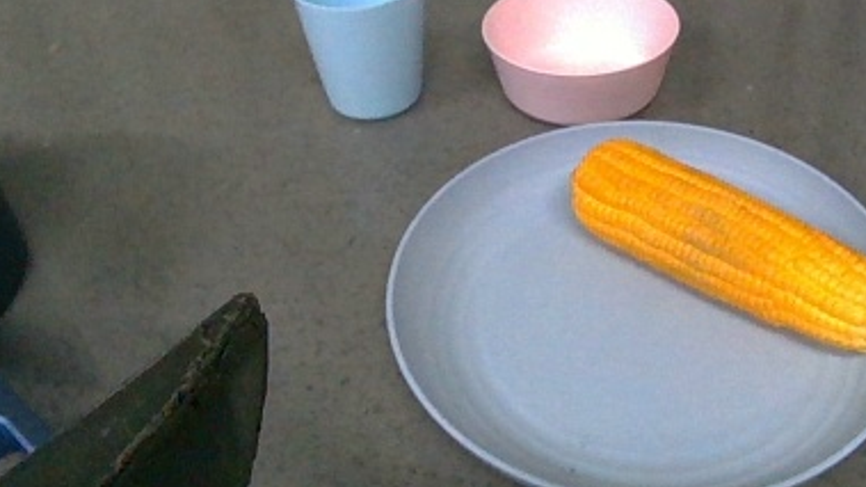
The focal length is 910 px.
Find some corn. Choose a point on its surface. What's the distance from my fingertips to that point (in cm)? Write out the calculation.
Where the fingertips would meet: pixel (636, 316), depth ≈ 10.0 cm
Corn: pixel (688, 225), depth ≈ 40.0 cm
Forward = object depth - fingertip depth = 40.0 - 10.0 = 30.0 cm
Right of the fingertips ≈ 4.7 cm
Down from the fingertips ≈ 2.7 cm
Straight-line distance = √(forward² + right² + down²) = √(30.0² + 4.7² + 2.7²) = 30.5 cm
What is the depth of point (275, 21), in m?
0.673
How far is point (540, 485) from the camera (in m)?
0.321
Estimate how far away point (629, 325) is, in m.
0.405
